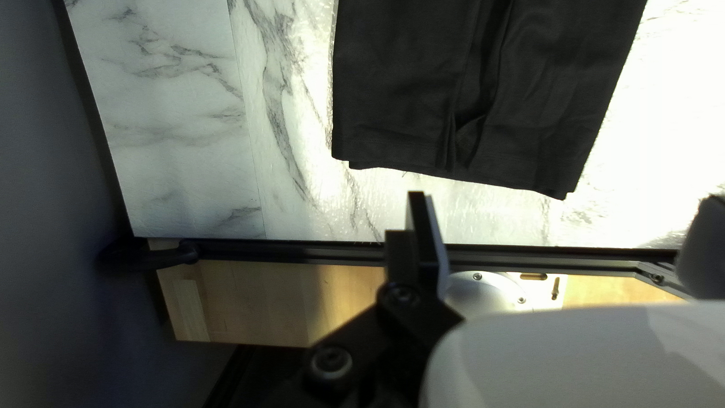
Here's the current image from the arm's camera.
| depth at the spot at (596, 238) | 45.0 cm |
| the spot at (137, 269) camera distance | 49.3 cm |
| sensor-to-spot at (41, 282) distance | 44.3 cm |
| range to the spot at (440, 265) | 11.2 cm |
